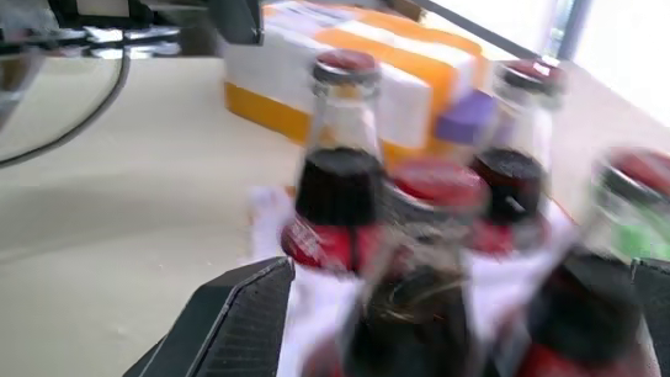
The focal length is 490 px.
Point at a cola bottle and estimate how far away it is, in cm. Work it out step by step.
Pixel: (333, 232)
Edge pixels: (324, 268), (363, 53)
Span in pixels = √((363 - 324)² + (268 - 53)²) = 219 px
Real span ≈ 10.8 cm
Distance = focal length × real span / span in pixels = 490 × 10.8 / 219 = 24.2 cm
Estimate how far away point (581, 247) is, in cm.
17.5
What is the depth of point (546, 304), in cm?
18.4
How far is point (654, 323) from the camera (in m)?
0.092
